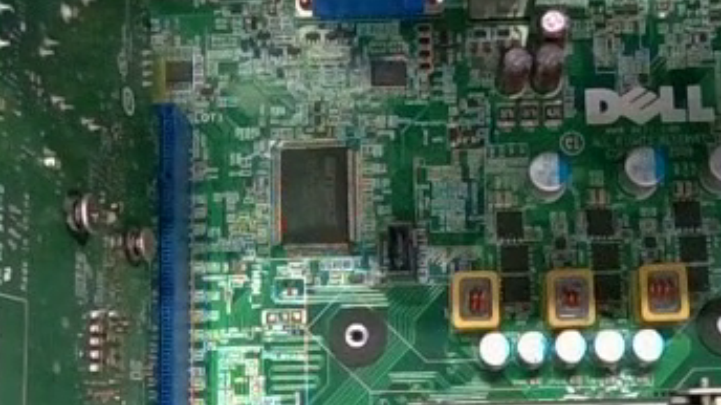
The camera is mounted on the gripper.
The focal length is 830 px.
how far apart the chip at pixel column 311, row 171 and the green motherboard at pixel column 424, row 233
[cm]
2.7cm
